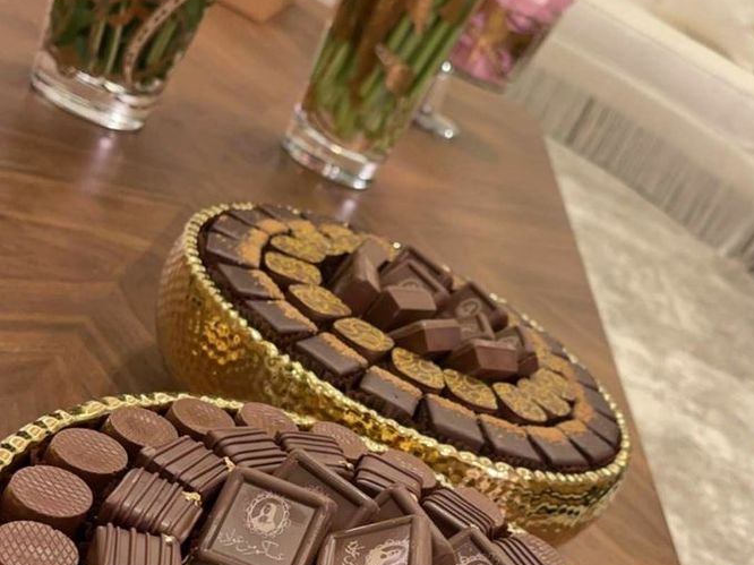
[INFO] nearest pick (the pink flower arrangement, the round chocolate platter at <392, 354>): the round chocolate platter
